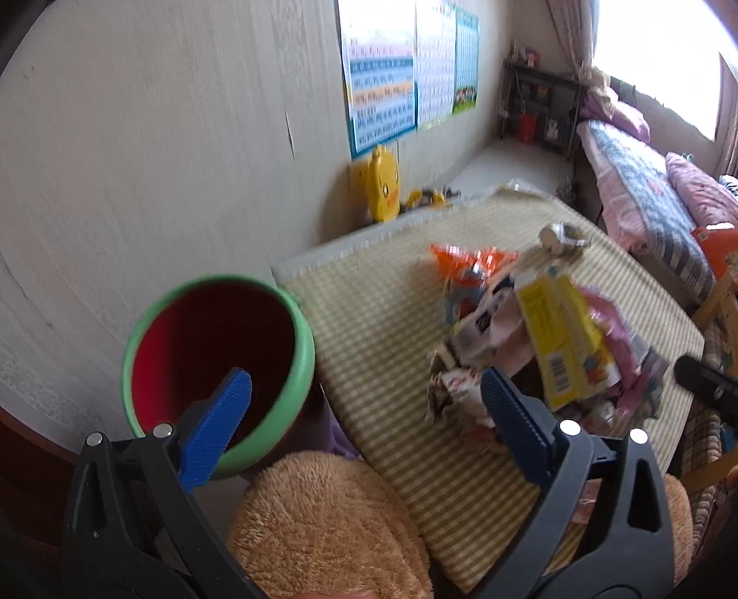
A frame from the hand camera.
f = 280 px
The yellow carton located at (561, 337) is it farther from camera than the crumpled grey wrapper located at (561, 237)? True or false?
false
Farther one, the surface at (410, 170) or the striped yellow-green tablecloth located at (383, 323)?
It would be the surface at (410, 170).
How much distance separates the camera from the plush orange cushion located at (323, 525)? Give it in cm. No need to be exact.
It's roughly 13cm from the lens.
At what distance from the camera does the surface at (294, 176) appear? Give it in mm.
That's 592mm.
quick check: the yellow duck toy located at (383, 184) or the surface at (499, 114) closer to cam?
The yellow duck toy located at (383, 184) is closest.
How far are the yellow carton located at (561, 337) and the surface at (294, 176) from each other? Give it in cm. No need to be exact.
approx 59cm
